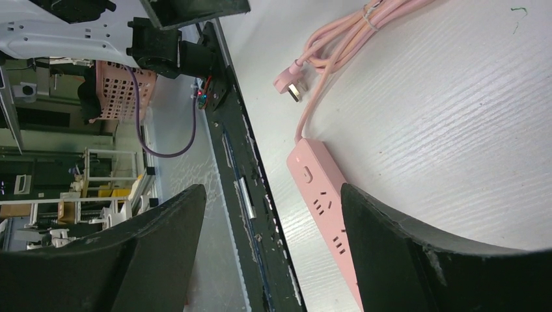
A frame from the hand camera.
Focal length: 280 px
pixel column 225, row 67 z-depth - 51.7 cm
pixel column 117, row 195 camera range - 414.8 cm
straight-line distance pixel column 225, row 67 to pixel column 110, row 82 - 53.4 cm
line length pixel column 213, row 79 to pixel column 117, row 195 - 429.0 cm
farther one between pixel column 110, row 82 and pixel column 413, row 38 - pixel column 110, row 82
